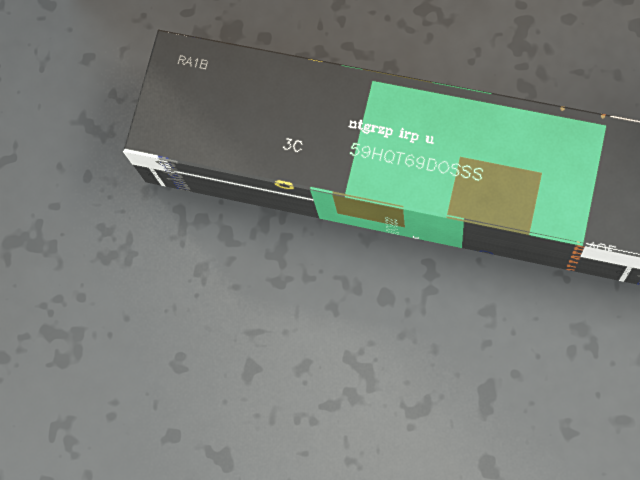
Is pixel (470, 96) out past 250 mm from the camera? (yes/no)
Yes
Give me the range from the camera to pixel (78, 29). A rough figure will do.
Approximately 470 mm
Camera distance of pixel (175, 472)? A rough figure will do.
Approximately 426 mm
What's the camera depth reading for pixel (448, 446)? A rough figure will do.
Approximately 420 mm
